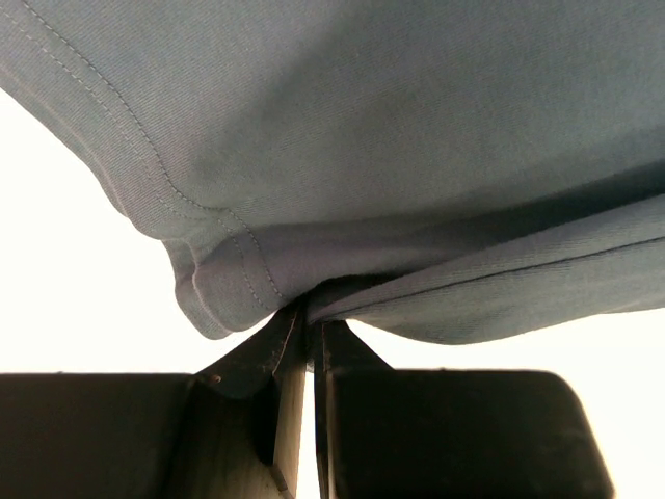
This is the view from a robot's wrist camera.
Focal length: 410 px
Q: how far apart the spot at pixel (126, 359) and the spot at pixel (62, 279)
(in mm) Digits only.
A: 58
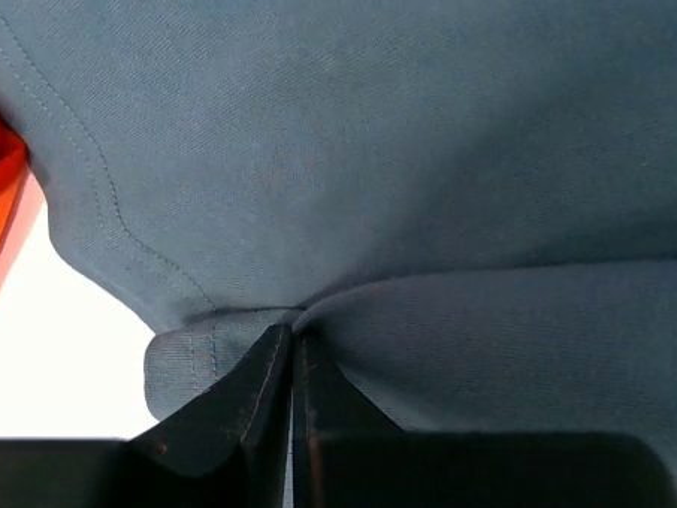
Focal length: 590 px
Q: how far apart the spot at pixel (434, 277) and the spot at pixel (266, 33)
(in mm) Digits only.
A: 59
